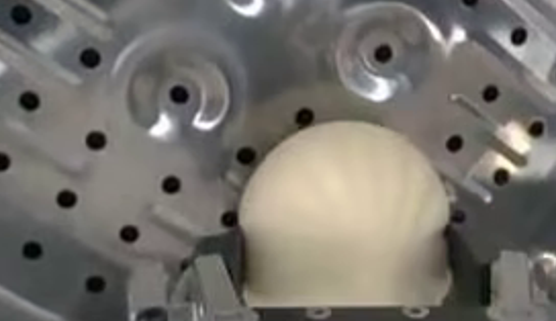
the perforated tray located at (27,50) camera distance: 21.9 centimeters
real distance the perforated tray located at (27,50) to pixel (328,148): 10.4 centimeters
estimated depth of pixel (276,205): 23.1 centimeters
